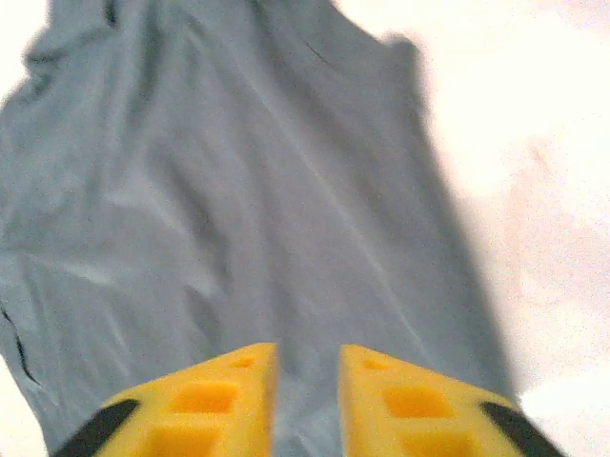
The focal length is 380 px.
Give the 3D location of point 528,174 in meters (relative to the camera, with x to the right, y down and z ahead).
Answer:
(0.108, -0.026, 0.179)

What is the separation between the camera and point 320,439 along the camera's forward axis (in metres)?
0.266

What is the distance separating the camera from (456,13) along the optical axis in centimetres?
18.3

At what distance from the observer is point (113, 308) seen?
36.7cm

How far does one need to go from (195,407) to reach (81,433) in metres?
0.022

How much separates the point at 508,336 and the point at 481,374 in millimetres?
27

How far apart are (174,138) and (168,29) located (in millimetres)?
80

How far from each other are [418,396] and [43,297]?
19.40 inches

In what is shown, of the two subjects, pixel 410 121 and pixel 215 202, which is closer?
pixel 410 121

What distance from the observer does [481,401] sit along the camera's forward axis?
6.5cm

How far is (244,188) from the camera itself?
0.264m

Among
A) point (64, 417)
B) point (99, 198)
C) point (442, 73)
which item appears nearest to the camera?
point (442, 73)

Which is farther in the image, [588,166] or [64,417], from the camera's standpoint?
[64,417]

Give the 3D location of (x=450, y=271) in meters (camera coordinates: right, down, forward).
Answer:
(0.080, 0.024, 0.204)

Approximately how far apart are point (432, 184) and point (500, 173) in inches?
1.31

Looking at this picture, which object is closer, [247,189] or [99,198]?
[247,189]

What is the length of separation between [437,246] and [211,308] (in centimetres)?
18.3

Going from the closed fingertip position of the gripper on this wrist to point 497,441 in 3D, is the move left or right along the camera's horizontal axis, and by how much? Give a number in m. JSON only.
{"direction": "right", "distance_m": 0.027}

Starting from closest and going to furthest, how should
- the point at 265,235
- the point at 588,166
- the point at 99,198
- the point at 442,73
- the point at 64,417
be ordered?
the point at 588,166 → the point at 442,73 → the point at 265,235 → the point at 99,198 → the point at 64,417

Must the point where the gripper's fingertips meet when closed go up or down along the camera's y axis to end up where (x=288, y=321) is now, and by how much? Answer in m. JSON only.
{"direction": "down", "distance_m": 0.032}

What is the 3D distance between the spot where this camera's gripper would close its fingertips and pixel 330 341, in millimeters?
161

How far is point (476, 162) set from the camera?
18.9cm

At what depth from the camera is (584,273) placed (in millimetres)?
174

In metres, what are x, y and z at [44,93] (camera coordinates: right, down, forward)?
(-0.258, -0.134, 0.369)

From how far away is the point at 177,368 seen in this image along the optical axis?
1.090ft

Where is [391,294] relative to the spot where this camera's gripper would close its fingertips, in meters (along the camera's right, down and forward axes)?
(0.051, 0.006, 0.129)

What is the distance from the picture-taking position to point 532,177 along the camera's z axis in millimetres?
178
